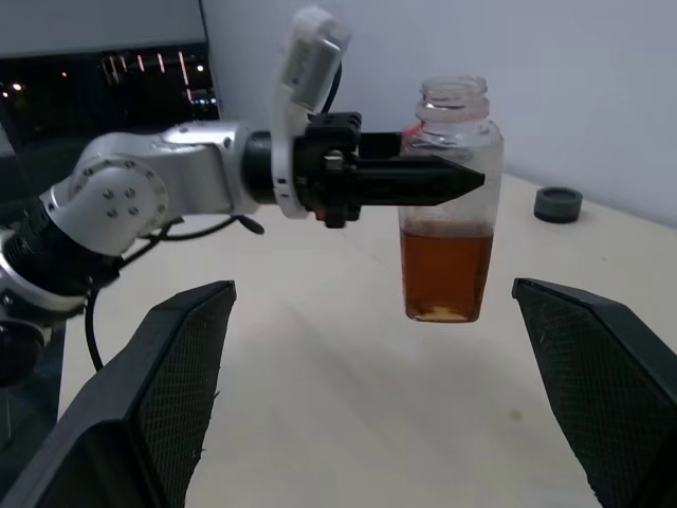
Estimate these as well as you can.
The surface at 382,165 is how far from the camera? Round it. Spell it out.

nine inches

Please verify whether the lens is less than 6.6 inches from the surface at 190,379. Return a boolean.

true

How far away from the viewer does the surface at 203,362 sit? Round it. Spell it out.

three inches

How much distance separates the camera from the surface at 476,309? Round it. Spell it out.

twelve inches

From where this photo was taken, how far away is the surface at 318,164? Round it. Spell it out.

ten inches

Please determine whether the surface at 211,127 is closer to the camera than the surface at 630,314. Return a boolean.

false

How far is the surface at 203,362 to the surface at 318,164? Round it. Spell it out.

seven inches

